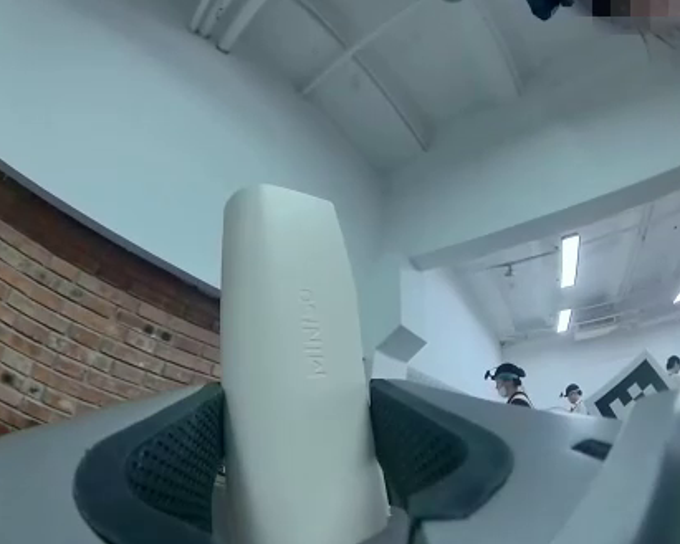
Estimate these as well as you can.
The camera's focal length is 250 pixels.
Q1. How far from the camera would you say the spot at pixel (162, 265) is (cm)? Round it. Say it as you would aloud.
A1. seventy-four centimetres

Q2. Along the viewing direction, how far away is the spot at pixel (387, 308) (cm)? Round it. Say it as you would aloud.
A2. one hundred fifty-three centimetres

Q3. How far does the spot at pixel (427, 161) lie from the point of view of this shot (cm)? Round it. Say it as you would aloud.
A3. two hundred one centimetres

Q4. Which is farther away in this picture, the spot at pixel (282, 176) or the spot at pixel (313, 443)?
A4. the spot at pixel (282, 176)

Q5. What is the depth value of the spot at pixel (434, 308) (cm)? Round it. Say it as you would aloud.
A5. two hundred forty-five centimetres

